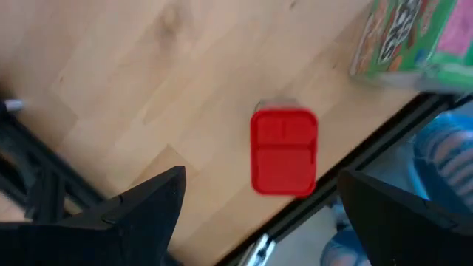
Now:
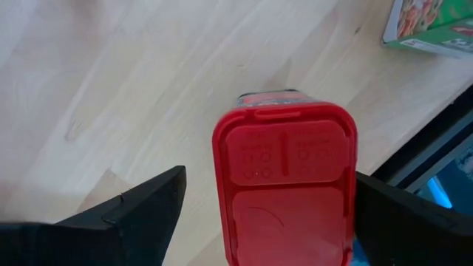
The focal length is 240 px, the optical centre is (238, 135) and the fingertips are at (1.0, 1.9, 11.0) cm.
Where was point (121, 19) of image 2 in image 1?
[189, 49]
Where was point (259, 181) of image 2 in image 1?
[271, 142]
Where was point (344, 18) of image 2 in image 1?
[326, 58]
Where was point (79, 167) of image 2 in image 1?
[149, 142]
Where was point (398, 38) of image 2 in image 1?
[355, 75]
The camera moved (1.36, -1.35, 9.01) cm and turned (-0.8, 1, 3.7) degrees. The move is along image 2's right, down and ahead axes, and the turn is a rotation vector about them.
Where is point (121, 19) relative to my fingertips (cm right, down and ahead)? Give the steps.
Same point in image 1: (189, 49)
Lens distortion: small
With the camera's turn undone = (189, 49) rotated by (0.8, -1, -3.7) degrees = (179, 48)
Shift in x = 179 - 121 = 58 px
Pixels from centre = 179 - 238 = -59 px
Depth = (focal length * move right - pixels from centre * move ahead) / shift = (240 * 1.36 - (-59) * 9.01) / 58 = (326.4 - (-531.59)) / 58 = 857.99 / 58 = 14.8 cm
Right of the camera = (x - centre x) * depth / focal length = (121 - 238) * 14.8 / 240 = -7.2 cm
Down from the camera = (y - centre y) * depth / focal length = (19 - 135) * 14.8 / 240 = -7.2 cm
From the fingertips = (right, down, depth) - fingertips = (-7.2, -7.2, 14.8) - (1.0, 1.9, 11.0) = (-8.2, -9.1, 3.8) cm
If I closed now, would that point be between the fingertips? no
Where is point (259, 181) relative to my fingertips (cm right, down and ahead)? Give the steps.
Same point in image 1: (271, 142)
Lens distortion: small
With the camera's turn undone = (271, 142) rotated by (0.8, -1, -3.7) degrees = (267, 137)
Shift in y = 137 - 181 = -44 px
Pixels from centre = 137 - 135 = 2 px
Depth = (focal length * move down - pixels from centre * move ahead) / shift = (240 * (-1.35) - 2 * 9.01) / (-44) = (-324 - 18.02) / (-44) = -342.02 / (-44) = 7.8 cm
Right of the camera = (x - centre x) * depth / focal length = (259 - 238) * 7.8 / 240 = 0.7 cm
Down from the camera = (y - centre y) * depth / focal length = (181 - 135) * 7.8 / 240 = 1.5 cm
From the fingertips = (right, down, depth) - fingertips = (0.7, 1.5, 7.8) - (1.0, 1.9, 11.0) = (-0.3, -0.4, -3.2) cm
If I closed now, would that point be between the fingertips? maybe
